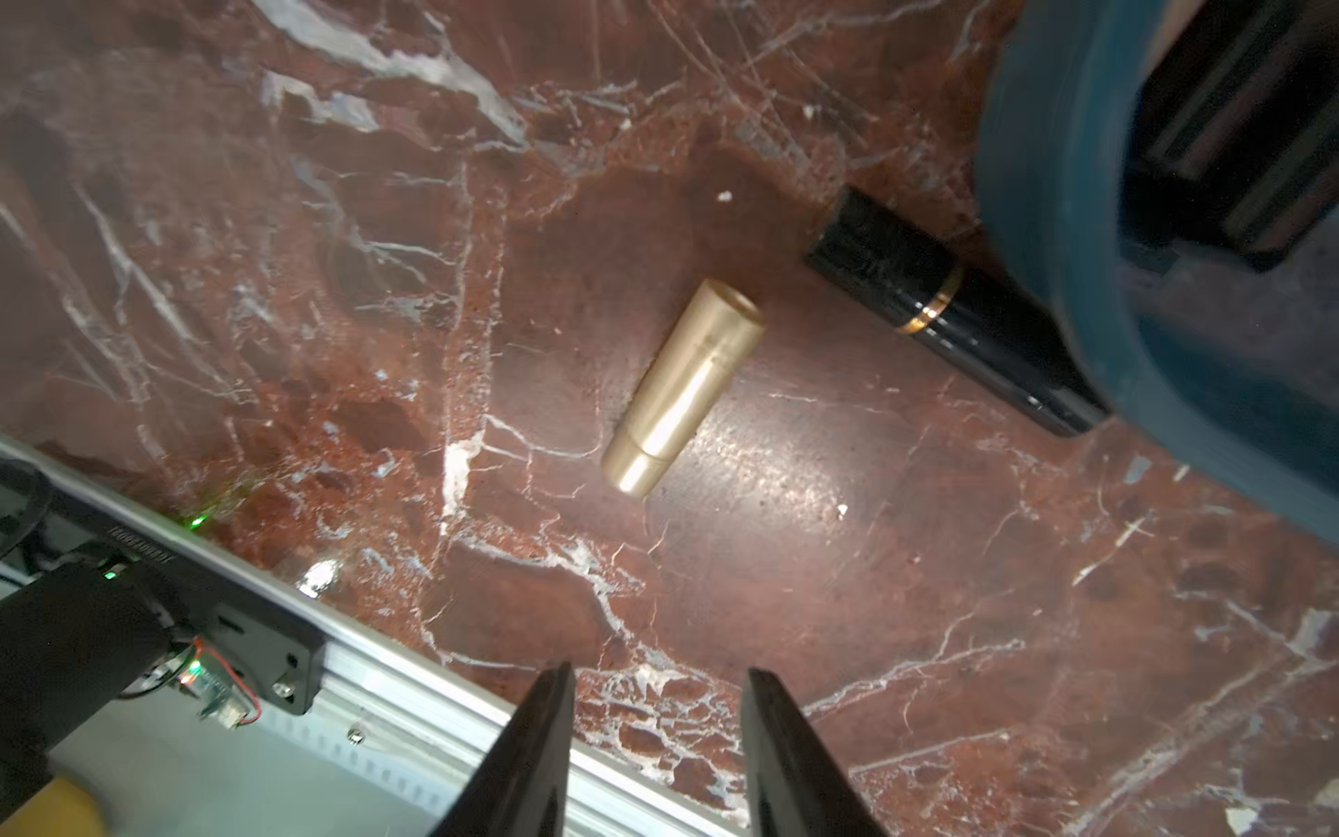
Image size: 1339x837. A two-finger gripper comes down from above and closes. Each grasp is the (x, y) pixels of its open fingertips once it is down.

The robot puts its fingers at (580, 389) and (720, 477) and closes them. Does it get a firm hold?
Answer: Yes

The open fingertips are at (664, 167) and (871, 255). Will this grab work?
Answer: No

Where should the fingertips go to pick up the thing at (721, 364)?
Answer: [[615, 352], [734, 431]]

